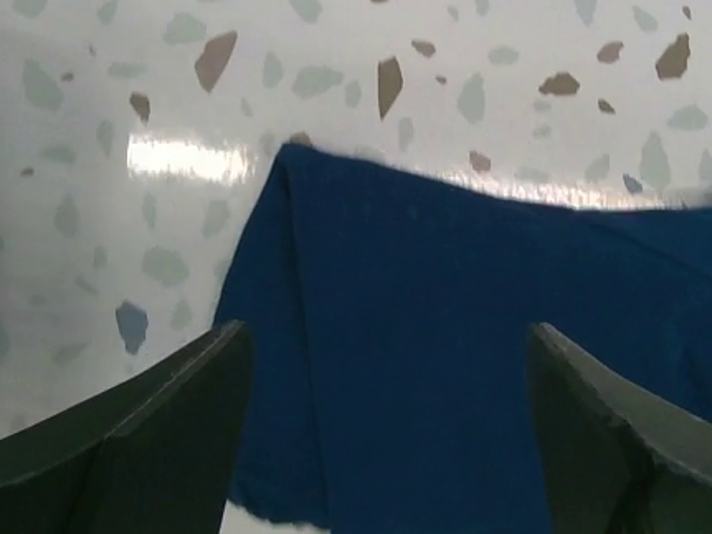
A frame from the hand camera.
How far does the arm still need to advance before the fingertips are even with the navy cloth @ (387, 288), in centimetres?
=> 7.6 centimetres
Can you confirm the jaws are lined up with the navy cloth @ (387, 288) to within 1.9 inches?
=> No
